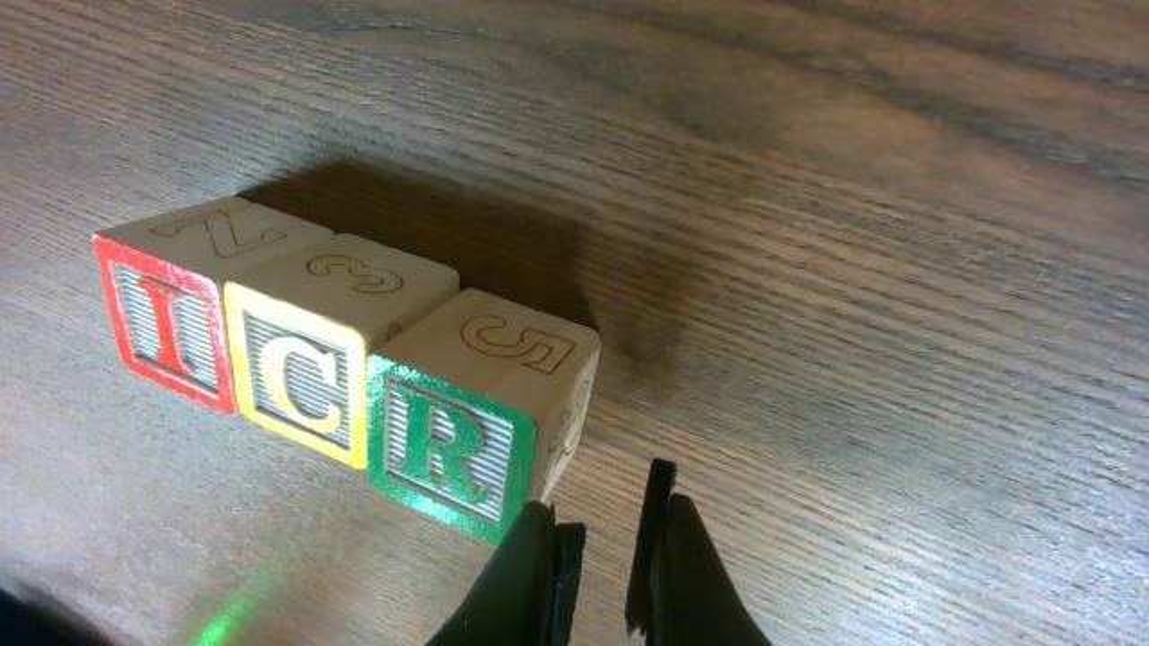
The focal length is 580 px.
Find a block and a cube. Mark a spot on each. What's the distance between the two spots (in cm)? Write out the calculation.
Block: pixel (169, 257), depth ≈ 10.1 cm
Cube: pixel (320, 304), depth ≈ 9.6 cm
Difference in the image plane ≈ 3.0 cm
Depth difference = 10.1 - 9.6 = 0.5 cm
Straight-line distance = √(difference in the image plane² + depth difference²) = √(3.0² + 0.5²) = 3.0 cm
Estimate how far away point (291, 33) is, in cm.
10.7
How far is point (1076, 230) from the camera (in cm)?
7.7
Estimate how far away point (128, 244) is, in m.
0.10
